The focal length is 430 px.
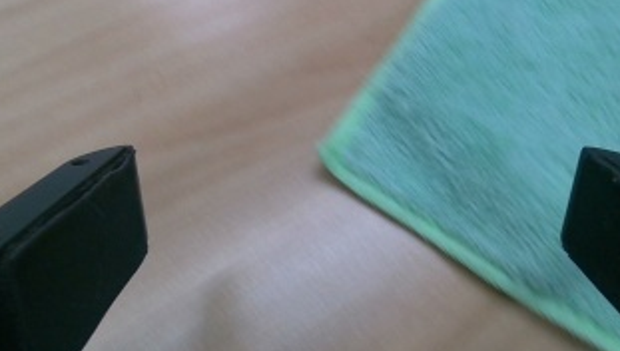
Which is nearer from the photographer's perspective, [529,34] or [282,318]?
[282,318]

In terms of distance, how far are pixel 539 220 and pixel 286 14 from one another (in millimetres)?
128

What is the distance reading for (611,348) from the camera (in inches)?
4.82

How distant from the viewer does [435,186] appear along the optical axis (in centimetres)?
14.7

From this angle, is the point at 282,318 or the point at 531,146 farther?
the point at 531,146

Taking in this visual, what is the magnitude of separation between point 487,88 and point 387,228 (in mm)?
71

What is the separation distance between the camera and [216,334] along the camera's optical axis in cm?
12.8

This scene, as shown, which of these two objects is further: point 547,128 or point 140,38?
point 140,38

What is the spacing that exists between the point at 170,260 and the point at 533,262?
114 mm

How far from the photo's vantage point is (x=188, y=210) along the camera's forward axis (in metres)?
0.14

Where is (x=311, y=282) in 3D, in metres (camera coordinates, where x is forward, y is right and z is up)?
(0.134, 0.001, -0.033)

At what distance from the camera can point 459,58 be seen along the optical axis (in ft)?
0.56

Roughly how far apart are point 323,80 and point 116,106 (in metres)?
0.08

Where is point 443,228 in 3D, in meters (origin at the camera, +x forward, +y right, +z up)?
(0.140, 0.044, -0.017)

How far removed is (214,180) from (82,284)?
0.08 m

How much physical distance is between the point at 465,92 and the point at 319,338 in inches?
4.11

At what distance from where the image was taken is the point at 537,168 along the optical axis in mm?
149

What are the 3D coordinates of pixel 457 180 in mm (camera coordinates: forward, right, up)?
(147, 51, -2)

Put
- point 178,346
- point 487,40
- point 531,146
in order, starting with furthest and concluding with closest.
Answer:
point 487,40
point 531,146
point 178,346

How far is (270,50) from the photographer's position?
0.17 meters

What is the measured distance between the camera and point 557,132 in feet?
0.51

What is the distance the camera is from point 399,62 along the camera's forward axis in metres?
0.17

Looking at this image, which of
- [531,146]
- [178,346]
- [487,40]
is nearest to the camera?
[178,346]
